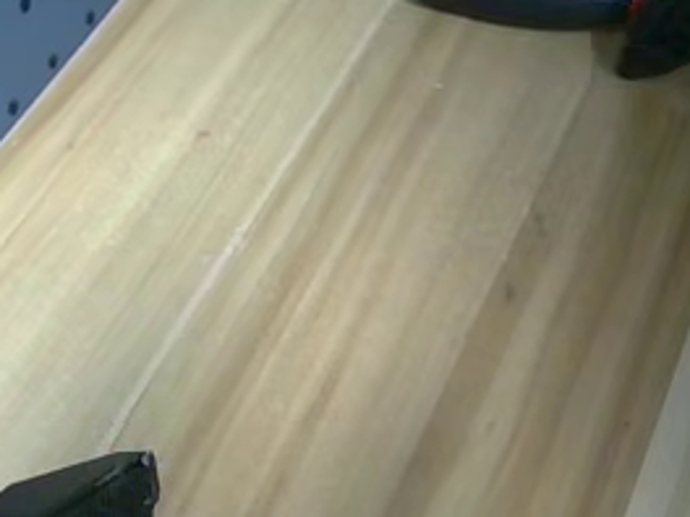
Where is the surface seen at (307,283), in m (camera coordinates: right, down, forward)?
(-0.011, 0.008, 0.305)

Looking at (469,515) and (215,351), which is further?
(215,351)

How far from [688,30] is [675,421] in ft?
0.416

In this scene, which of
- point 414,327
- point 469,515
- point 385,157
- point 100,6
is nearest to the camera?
point 469,515

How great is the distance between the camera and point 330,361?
288 mm

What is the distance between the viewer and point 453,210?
31.5 cm

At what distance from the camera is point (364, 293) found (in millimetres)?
301

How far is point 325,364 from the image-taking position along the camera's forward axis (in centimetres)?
28.8

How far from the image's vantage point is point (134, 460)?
101 millimetres

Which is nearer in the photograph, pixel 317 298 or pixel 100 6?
pixel 317 298

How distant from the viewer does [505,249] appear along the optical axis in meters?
0.305

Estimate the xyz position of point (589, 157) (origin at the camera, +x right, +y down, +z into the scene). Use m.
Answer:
(0.076, -0.031, 0.323)

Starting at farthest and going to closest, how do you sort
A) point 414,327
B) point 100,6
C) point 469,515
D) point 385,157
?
point 100,6 > point 385,157 > point 414,327 > point 469,515

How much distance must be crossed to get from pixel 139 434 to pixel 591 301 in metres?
0.131

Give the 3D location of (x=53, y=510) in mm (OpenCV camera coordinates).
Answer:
(-23, 20, 82)

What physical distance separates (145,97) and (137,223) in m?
0.053

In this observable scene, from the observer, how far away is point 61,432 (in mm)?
284

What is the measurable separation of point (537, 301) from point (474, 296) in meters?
0.018

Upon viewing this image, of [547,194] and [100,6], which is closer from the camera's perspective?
[547,194]

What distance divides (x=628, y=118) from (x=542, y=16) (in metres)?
0.048

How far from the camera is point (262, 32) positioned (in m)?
0.369

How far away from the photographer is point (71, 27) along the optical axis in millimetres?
366

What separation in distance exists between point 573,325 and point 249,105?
0.132 m
